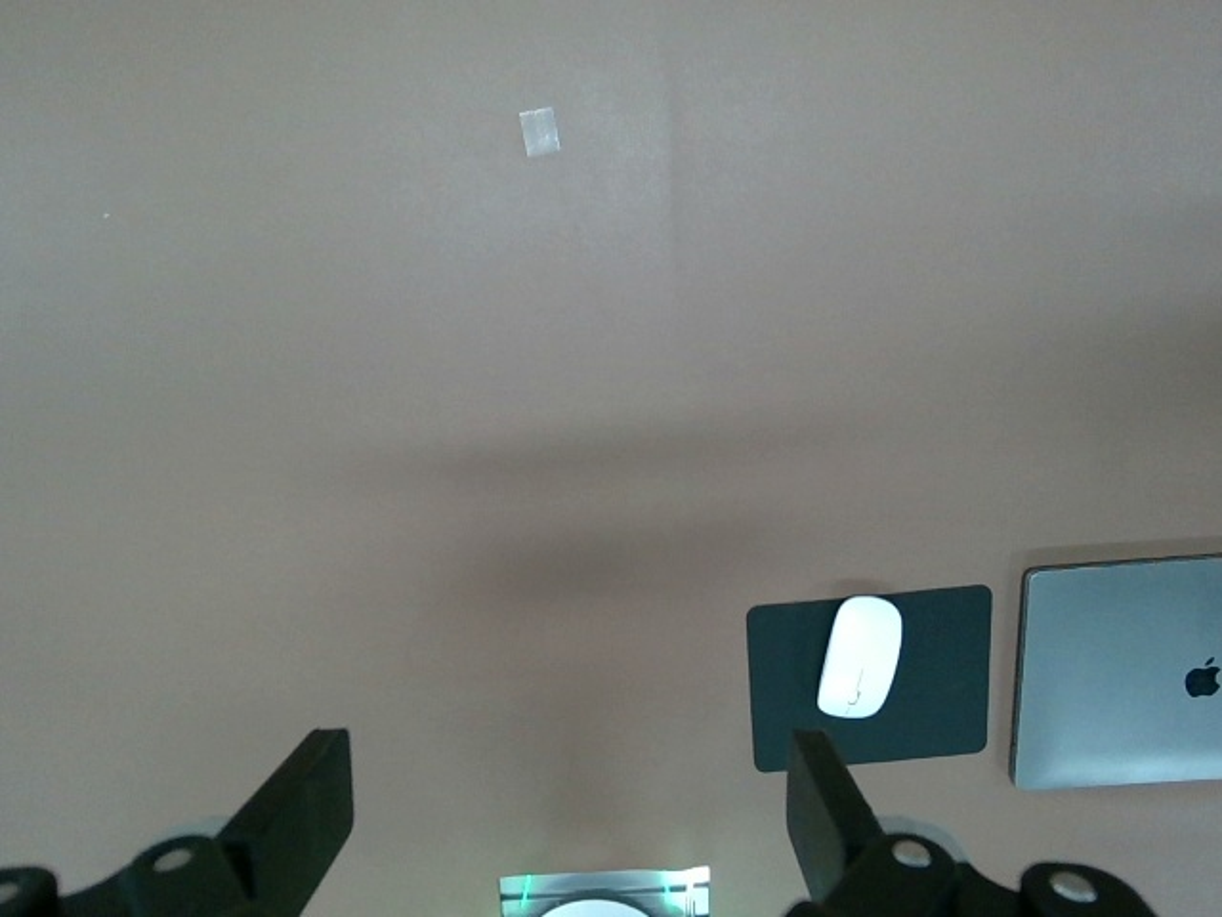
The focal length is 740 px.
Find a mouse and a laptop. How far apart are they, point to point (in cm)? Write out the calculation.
Mouse: pixel (860, 656), depth ≈ 61.7 cm
Laptop: pixel (1116, 669), depth ≈ 63.3 cm
Gap across the image ≈ 22.8 cm
Depth gap = 63.3 - 61.7 = 1.6 cm
Straight-line distance = √(gap across the image² + depth gap²) = √(22.8² + 1.6²) = 22.9 cm
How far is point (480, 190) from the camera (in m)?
0.53
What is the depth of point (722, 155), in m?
0.53
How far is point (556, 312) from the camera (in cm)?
55.7
